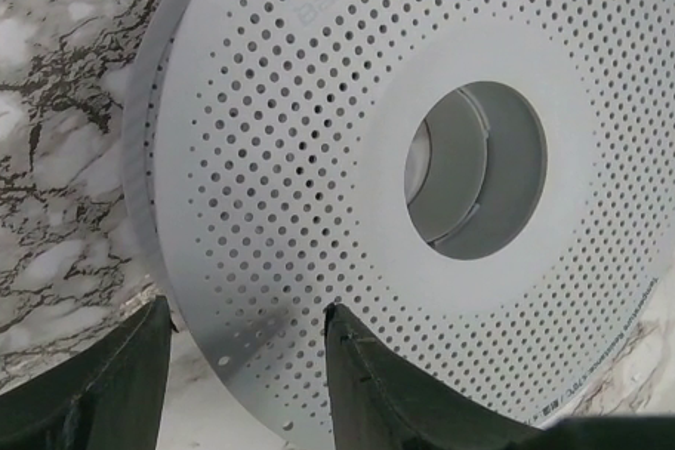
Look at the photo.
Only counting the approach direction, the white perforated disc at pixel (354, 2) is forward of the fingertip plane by 63 millimetres.
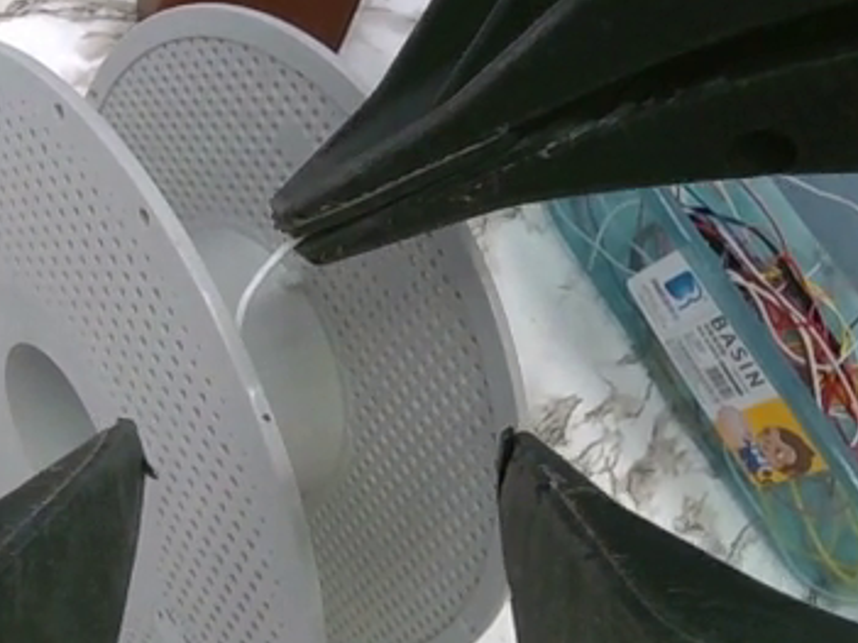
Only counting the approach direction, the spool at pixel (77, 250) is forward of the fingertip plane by 56 millimetres.
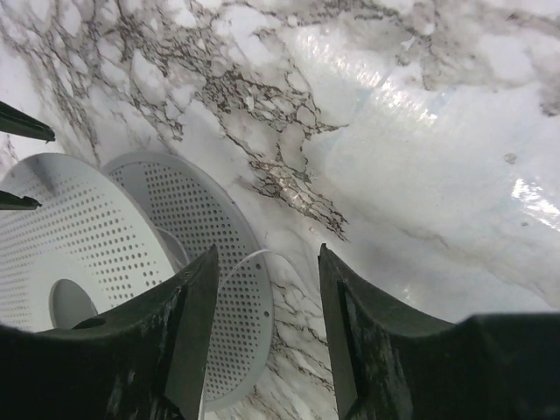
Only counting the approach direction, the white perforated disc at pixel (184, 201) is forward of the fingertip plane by 73 millimetres.
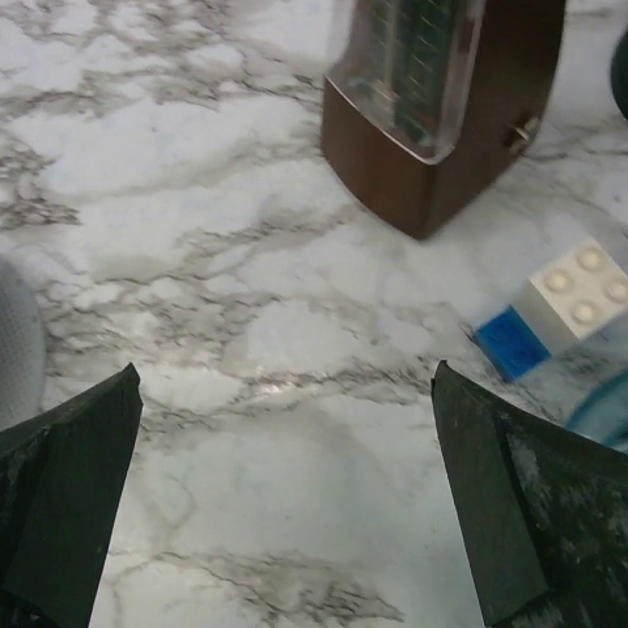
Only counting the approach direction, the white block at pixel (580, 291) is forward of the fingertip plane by 57 millimetres.
